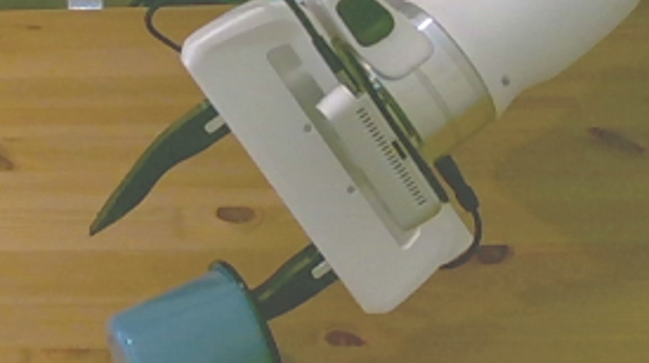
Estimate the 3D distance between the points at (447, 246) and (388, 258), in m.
0.035
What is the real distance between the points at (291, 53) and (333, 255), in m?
0.120
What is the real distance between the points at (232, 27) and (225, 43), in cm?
1.0
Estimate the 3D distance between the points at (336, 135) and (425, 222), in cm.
7.4
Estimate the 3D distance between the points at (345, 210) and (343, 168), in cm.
2.5
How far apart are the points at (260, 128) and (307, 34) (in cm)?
5.9
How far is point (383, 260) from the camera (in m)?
0.535
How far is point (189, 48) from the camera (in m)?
0.510
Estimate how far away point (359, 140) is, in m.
0.527
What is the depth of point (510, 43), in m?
0.502
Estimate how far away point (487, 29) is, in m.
0.502
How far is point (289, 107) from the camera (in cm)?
51.8
